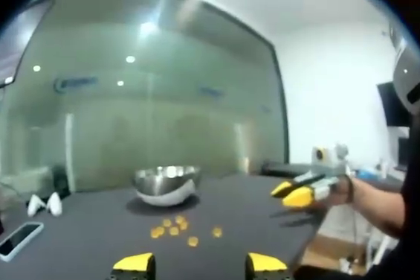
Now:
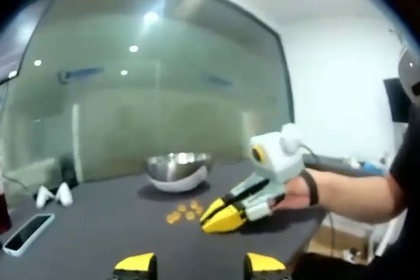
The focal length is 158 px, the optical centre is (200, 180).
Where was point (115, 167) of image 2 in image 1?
[107, 179]
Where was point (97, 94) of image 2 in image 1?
[91, 104]
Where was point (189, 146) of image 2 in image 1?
[182, 159]
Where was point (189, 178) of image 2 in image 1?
[176, 192]
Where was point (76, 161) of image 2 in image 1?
[68, 172]
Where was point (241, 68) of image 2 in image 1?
[236, 79]
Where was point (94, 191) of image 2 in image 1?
[85, 202]
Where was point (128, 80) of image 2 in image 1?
[122, 91]
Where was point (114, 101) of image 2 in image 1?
[107, 112]
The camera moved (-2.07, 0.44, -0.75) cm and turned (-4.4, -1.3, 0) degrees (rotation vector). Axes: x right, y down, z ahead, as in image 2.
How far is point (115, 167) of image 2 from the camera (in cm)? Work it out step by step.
In image 1: (107, 179)
Lens distortion: too large to triangulate
Depth by eye ≈ 67.6 cm
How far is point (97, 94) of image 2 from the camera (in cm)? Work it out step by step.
In image 1: (91, 104)
Lens distortion: too large to triangulate
Depth by eye ≈ 53.1 cm
